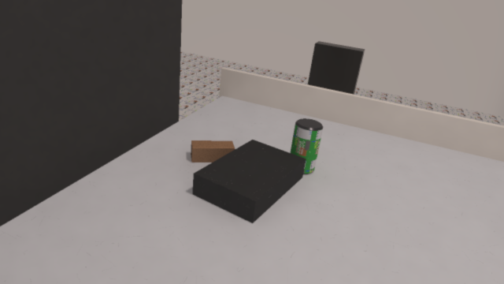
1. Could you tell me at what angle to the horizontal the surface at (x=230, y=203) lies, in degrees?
About 90 degrees.
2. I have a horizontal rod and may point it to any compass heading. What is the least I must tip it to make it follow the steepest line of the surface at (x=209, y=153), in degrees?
About 90 degrees.
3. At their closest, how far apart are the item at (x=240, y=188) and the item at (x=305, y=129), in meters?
About 0.007 metres.
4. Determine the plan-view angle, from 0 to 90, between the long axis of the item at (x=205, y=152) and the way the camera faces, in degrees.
About 75 degrees.
